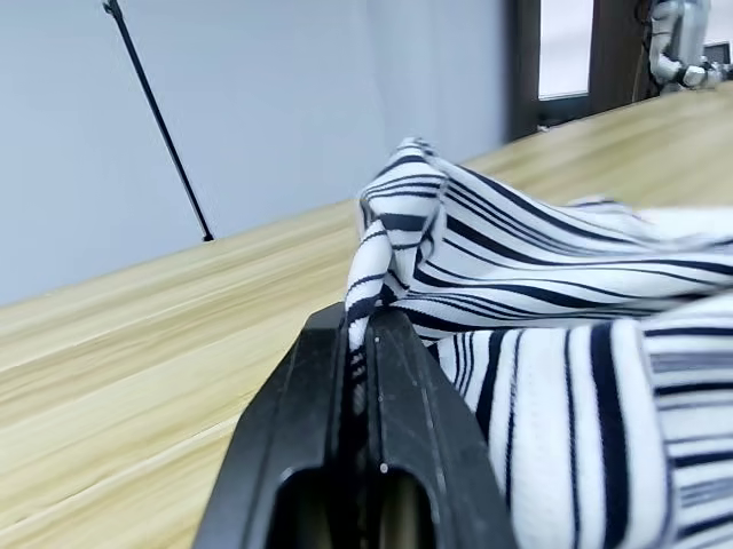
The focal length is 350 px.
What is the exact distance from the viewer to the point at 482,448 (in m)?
0.055

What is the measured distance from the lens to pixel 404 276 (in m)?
0.093

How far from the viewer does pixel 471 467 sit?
0.052m

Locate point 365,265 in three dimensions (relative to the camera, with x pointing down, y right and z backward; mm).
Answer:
(-7, -1, -85)

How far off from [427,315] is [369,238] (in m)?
0.029

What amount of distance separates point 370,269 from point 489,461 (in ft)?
0.157

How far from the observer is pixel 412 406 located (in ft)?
0.195

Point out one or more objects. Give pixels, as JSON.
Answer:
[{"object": "striped cloth", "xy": [458, 287]}, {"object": "thin black pole", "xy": [162, 127]}]

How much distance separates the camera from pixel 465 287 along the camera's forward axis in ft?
0.363

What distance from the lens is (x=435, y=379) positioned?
6.3 cm

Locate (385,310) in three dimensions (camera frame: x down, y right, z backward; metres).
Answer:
(0.004, 0.003, -0.082)

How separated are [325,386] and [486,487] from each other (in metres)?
0.030

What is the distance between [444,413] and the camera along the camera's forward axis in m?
0.059

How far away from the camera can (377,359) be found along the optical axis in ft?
0.221

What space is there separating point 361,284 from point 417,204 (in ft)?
0.097
